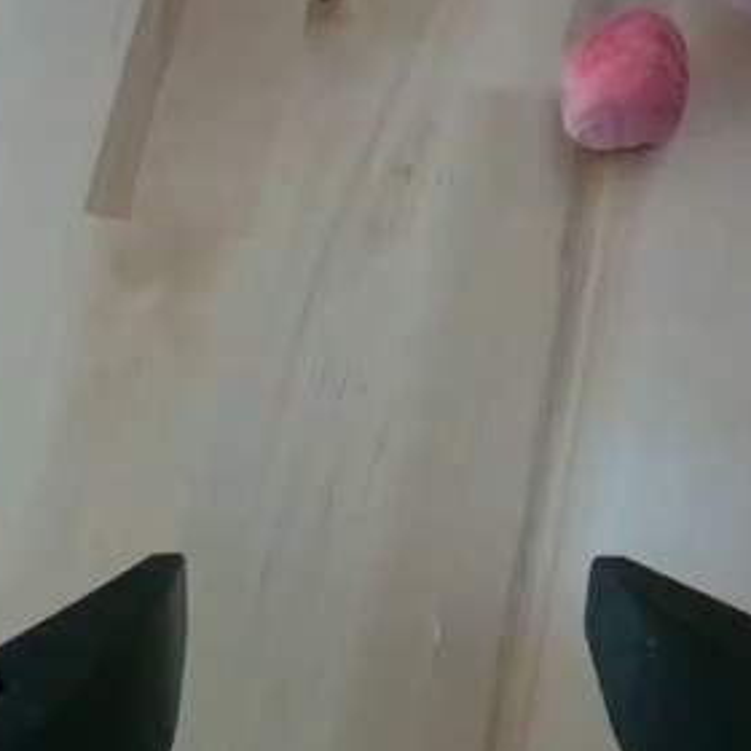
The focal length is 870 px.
**The pink berry lands on which side, left or right, if the image is flipped side-to-side?**
left

**Suppose the arm on whichever side of the frame is closer handles the pink berry. Is that the right-side arm?**
yes

